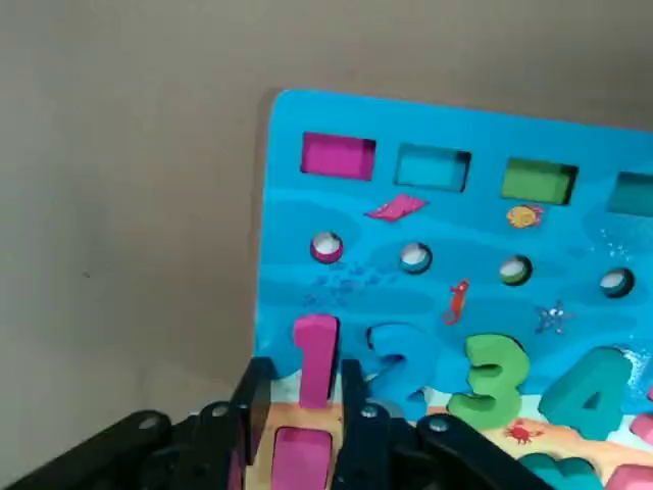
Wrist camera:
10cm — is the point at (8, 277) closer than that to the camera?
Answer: nope
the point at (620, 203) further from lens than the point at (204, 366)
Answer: nope
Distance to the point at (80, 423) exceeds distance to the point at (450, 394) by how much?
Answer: 2.5cm
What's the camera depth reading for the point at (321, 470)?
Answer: 15.5cm
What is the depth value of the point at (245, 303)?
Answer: 15.8cm
